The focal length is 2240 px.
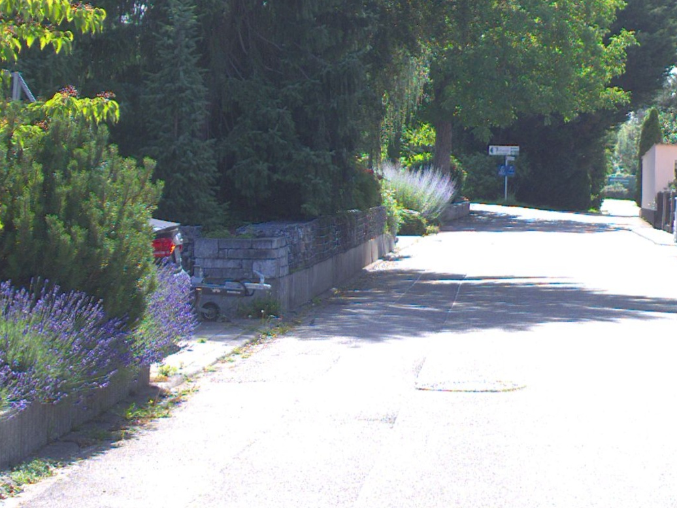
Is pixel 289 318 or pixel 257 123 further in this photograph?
pixel 257 123

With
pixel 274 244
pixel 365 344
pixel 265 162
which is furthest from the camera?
pixel 265 162

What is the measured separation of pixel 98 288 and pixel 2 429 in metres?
2.32

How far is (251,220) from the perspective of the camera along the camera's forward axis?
91.0 feet

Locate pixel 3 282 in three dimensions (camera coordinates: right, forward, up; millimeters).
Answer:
(-1802, 12178, -148)

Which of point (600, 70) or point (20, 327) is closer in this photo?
point (20, 327)

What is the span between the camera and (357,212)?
30.6m

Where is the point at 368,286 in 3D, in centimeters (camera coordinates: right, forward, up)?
(39, 2865, -42)

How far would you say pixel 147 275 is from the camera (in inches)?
511

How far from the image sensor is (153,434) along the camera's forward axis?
1237 cm

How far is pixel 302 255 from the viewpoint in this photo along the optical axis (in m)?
23.6

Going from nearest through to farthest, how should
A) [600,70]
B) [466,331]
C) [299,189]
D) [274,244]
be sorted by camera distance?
1. [466,331]
2. [274,244]
3. [299,189]
4. [600,70]

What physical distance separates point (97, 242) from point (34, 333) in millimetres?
1069

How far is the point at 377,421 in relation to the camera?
13430 millimetres

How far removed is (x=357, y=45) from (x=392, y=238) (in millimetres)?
9737

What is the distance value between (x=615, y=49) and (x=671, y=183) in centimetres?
574

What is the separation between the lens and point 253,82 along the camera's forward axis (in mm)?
27708

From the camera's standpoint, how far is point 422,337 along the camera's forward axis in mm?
19844

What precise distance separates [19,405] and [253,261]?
12471 millimetres

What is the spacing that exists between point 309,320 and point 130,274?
30.7 feet

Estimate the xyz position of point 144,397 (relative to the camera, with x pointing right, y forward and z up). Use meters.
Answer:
(-1.22, 14.21, -0.90)

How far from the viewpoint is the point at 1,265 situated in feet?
40.7
